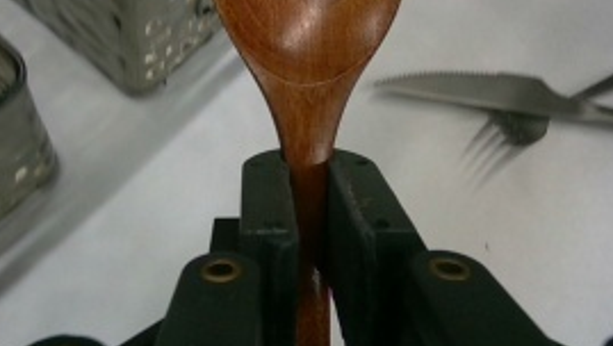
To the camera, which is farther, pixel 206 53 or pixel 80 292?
pixel 206 53

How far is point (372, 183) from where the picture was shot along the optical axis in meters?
0.087

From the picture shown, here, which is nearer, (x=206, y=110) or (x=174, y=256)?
(x=174, y=256)

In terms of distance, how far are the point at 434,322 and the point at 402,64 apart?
0.722ft

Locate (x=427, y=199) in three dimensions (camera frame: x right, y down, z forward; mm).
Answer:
(57, 12, 243)

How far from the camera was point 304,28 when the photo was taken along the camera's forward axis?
8.3 centimetres

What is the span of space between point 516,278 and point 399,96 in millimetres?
103

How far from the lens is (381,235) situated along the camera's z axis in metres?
0.071

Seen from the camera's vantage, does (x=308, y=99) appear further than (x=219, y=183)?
No

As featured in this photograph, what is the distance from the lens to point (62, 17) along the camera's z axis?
0.193m

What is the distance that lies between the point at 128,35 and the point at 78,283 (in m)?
0.097

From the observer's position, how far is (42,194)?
192mm

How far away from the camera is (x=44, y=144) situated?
0.552ft

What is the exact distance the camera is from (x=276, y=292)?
0.073 m

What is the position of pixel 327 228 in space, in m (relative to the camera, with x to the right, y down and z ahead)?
(0.004, 0.010, 0.092)

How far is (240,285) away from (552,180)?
24.4cm

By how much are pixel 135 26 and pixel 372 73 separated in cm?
13.1

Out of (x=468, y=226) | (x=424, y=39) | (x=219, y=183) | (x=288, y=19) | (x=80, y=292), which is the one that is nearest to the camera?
(x=288, y=19)

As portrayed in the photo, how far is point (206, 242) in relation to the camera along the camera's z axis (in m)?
0.206

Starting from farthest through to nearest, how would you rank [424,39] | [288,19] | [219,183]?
[424,39], [219,183], [288,19]

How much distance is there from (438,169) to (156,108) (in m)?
0.139

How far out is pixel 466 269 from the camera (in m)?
0.069

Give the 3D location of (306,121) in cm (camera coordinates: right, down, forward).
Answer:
(0.0, -0.9, 8.7)
